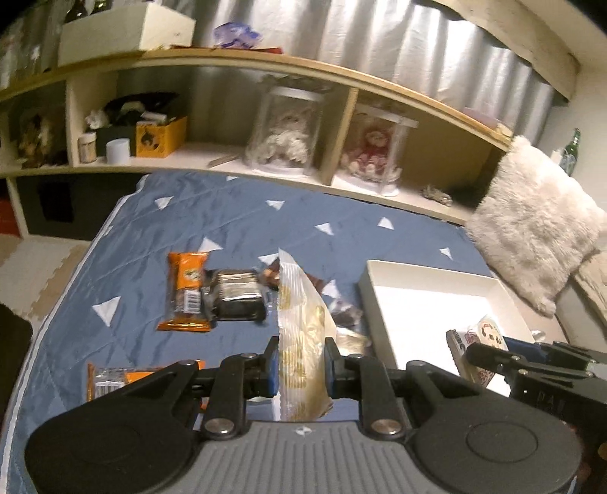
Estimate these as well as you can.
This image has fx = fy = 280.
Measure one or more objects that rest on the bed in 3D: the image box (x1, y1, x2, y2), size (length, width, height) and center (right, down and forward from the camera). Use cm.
- orange snack package: [157, 252, 211, 332]; [11.0, 6.2, 2.3]; [-14.6, 4.8, 33.2] cm
- black wrapped snack: [207, 270, 266, 321]; [6.8, 5.3, 2.2]; [-8.4, 5.8, 34.4] cm

